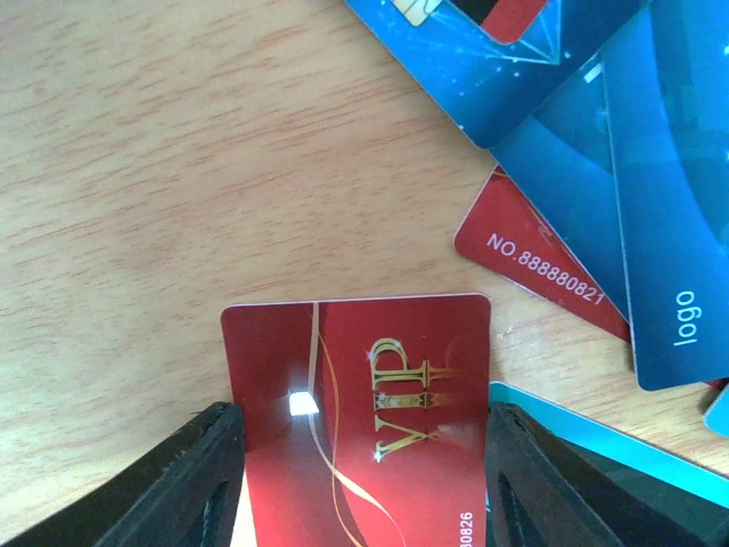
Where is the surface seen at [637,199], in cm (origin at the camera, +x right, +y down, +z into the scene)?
(5.0, -1.3, 8.0)

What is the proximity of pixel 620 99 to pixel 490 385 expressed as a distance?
5.9 cm

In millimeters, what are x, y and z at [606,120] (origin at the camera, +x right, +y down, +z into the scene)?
(42, -26, 76)

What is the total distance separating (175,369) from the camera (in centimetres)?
9.3

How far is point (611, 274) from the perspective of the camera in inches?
3.32

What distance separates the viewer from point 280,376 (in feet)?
0.304

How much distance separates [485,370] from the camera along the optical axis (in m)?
0.092

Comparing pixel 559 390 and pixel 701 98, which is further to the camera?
pixel 559 390

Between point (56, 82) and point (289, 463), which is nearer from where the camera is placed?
point (56, 82)

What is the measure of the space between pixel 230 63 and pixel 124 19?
0.060ft

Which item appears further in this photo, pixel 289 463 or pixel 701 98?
pixel 289 463

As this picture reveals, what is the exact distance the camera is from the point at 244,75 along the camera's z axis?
76 millimetres

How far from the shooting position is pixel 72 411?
96 mm

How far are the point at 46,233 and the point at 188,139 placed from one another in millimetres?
34

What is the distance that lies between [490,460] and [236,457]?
0.173 feet

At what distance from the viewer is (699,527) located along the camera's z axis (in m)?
0.104

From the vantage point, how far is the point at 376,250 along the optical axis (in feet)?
0.280

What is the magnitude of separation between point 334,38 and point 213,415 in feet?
0.235

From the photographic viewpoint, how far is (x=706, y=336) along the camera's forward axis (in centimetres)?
8.7

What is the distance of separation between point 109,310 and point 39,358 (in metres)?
0.020

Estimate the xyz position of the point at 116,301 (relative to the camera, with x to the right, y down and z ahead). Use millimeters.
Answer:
(-48, 6, 88)
